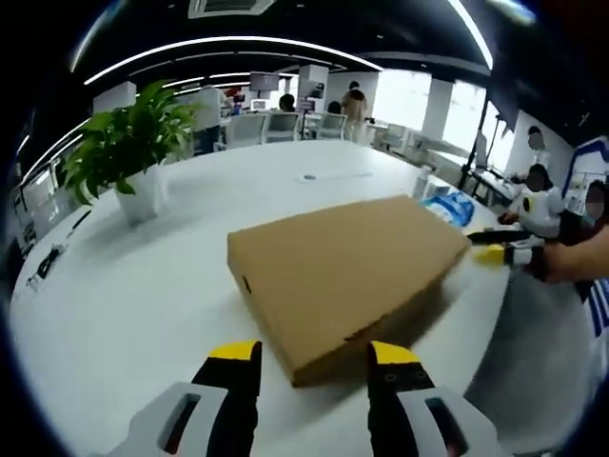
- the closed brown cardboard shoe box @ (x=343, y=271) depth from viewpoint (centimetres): 18
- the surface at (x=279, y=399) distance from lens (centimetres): 16
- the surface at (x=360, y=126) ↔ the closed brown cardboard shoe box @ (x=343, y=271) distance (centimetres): 377
